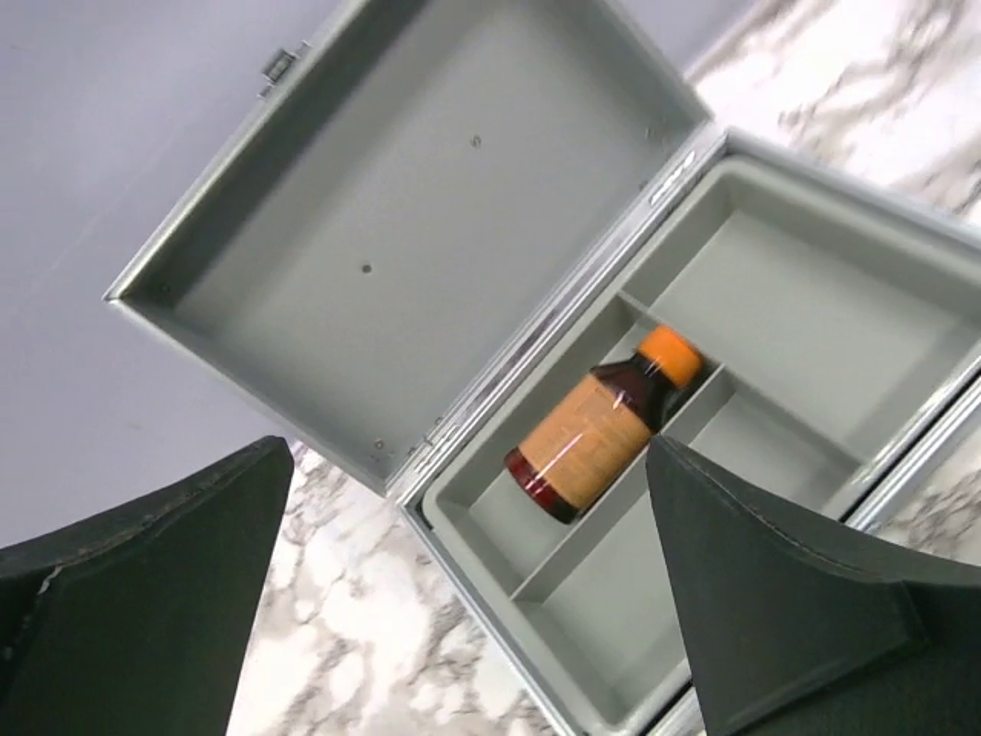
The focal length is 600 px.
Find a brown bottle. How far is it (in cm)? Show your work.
Location: (603, 425)
Edges: (532, 498), (686, 340)
Size in pixels = sqrt((686 - 532)**2 + (498 - 340)**2) = 221 px
True size ~ 9.9 cm
Depth = focal length * true size / size in pixels = 600 * 9.9 / 221 = 26.9 cm
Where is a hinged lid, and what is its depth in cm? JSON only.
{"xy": [414, 232], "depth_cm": 31.2}
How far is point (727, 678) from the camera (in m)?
0.101
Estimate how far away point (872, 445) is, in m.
0.245
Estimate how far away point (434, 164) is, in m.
0.306
